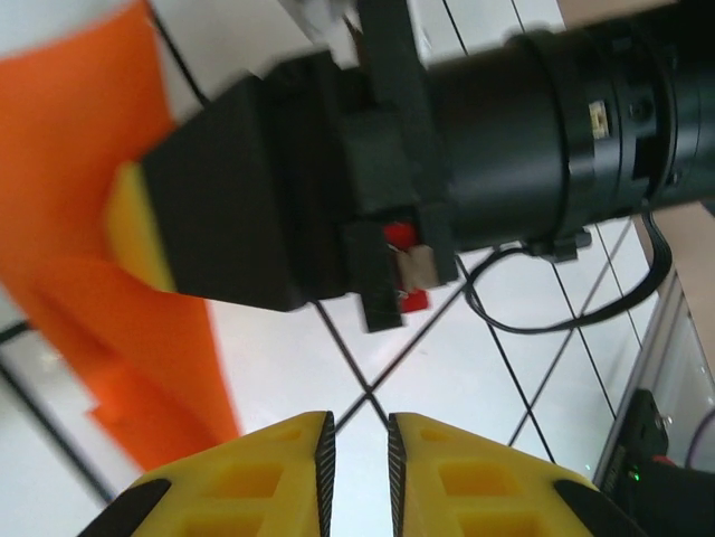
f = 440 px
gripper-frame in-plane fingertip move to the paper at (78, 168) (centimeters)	9.0 left, 4.0 up
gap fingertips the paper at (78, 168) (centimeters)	12.0
